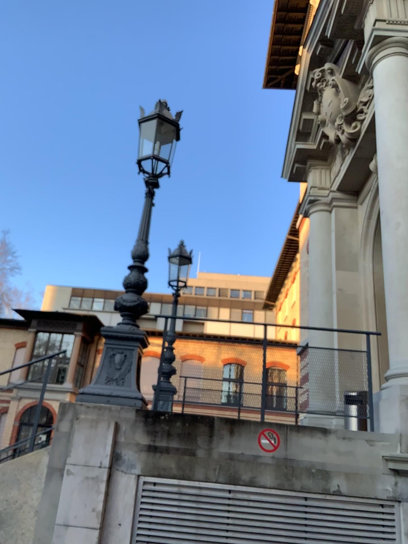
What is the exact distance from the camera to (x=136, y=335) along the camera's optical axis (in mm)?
4727

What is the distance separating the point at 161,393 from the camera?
4.64 m

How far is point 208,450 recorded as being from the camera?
4.05 m

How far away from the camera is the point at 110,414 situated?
13.6 ft

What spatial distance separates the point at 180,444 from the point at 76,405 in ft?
3.34

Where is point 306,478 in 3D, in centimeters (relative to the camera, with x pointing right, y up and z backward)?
(90, -185, -398)

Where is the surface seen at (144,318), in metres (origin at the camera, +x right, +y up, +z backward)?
(-0.64, -0.57, -4.96)

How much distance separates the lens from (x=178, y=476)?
399cm

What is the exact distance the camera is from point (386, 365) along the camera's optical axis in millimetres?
4727

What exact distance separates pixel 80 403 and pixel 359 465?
2556 millimetres

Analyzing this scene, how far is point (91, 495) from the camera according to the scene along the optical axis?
12.6 feet

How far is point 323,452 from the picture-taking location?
159 inches

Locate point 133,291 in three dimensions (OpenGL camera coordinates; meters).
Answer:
(-0.75, -0.27, -4.93)

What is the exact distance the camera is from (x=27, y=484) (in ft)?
13.4

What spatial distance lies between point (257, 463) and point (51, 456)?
5.96 ft

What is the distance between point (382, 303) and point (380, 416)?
4.01ft
